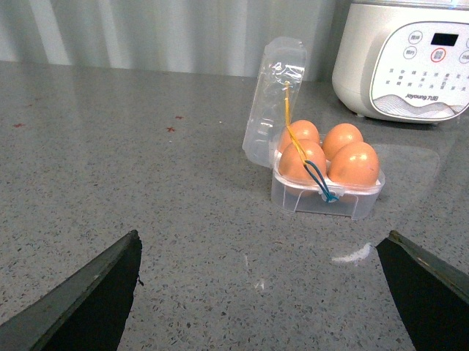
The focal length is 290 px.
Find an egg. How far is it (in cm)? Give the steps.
Location: (354, 166)
Opposite edges: (330, 165), (379, 165)
Size in pixels = 379 − 330 = 49 px
Real size ≈ 4.1 cm
Distance = focal length × real size ÷ size in pixels = 290 × 4.1 ÷ 49 = 24.3 cm
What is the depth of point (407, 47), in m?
0.40
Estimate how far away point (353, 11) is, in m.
0.46
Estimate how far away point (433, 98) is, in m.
0.42
